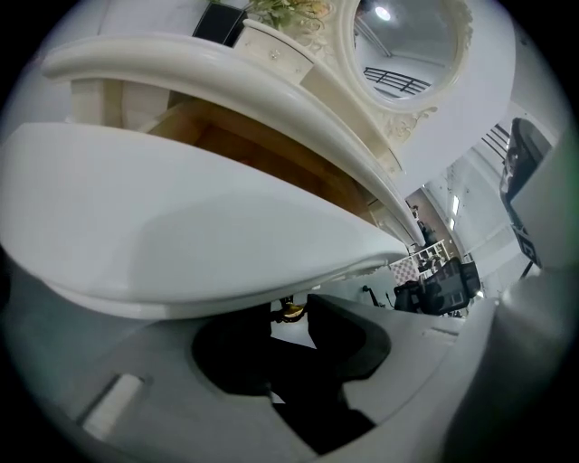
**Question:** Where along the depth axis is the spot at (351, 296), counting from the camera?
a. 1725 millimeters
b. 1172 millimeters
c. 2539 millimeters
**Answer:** b.

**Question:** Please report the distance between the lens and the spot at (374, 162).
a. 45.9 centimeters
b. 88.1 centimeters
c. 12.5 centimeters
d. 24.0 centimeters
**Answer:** c.

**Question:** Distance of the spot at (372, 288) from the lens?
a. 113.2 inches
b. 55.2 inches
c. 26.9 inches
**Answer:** b.

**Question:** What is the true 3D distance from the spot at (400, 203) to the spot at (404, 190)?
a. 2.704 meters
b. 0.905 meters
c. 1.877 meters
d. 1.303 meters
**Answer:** b.

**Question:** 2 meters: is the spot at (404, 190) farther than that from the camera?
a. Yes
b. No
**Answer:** b.

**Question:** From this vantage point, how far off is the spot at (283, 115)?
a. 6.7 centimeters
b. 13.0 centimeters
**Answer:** a.

